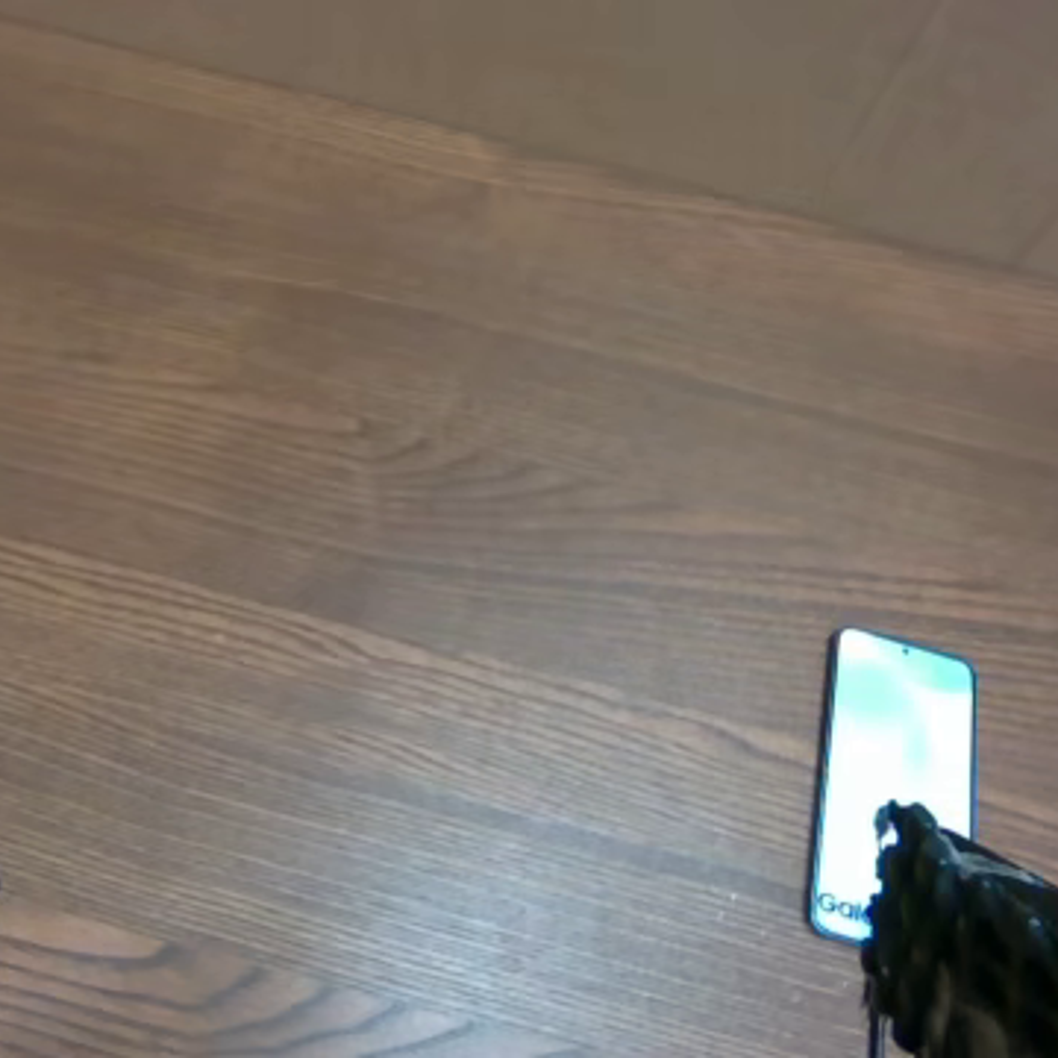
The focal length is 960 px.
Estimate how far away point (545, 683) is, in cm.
48.0
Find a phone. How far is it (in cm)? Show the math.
Location: (897, 689)
Edge pixels: (818, 783), (973, 794)
Apparent span = sqrt((973 - 818)^2 + (794 - 783)^2) = 155 px
Actual span ≈ 7.9 cm
Distance = focal length * actual span / apparent span = 960 * 7.9 / 155 = 48.9 cm
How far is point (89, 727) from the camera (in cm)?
44.6
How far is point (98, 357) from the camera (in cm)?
54.2
